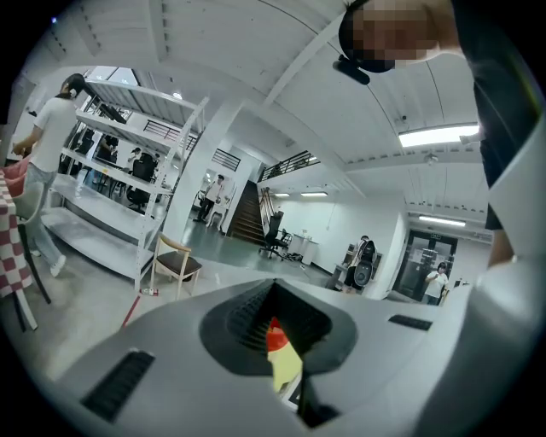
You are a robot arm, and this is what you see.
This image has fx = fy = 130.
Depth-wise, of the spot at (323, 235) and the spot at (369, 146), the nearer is the spot at (369, 146).
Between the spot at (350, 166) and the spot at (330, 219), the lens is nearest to the spot at (350, 166).
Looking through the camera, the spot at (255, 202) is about 14.1 feet away.
